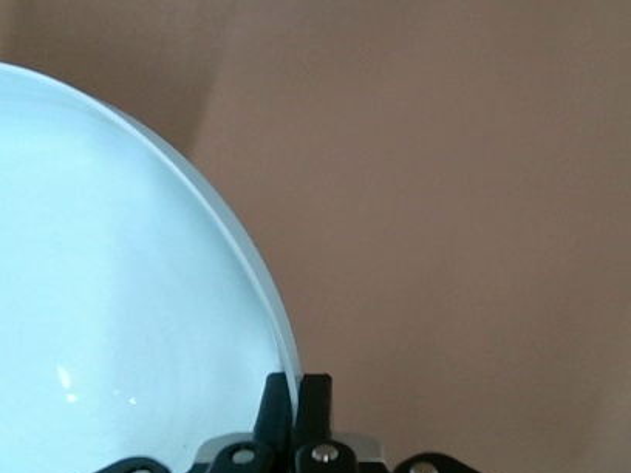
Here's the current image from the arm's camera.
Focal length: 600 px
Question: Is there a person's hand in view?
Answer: No, there's no hand in view.

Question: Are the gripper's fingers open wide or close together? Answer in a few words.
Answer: Close together

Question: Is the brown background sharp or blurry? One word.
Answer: Blurry

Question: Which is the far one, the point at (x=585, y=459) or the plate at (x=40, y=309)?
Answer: Probably the point at (x=585, y=459).

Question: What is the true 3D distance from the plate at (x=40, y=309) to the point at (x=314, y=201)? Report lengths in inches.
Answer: Roughly 14.4 inches.

